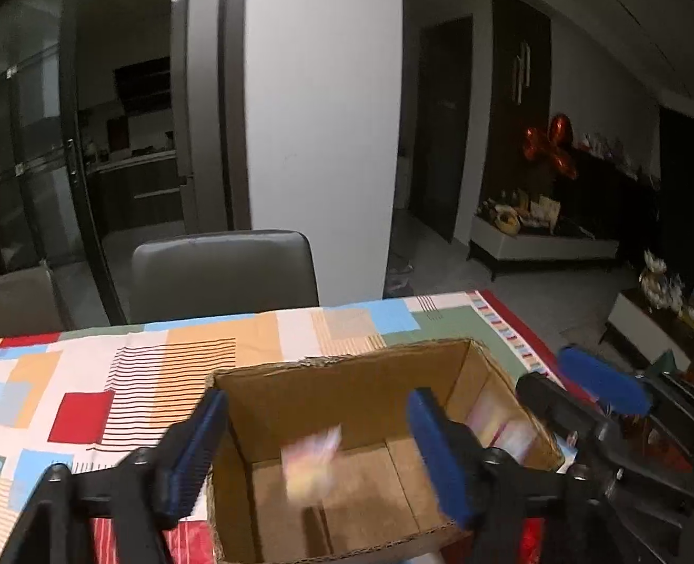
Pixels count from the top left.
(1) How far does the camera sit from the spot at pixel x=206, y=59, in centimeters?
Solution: 96.1
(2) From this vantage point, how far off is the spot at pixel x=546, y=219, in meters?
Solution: 2.231
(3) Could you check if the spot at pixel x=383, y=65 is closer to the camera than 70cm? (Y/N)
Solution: N
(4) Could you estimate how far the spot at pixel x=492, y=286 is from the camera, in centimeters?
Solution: 218.0
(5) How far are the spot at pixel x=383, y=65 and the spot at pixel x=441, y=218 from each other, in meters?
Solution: 2.072
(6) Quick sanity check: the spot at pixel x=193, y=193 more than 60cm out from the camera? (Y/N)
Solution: Y
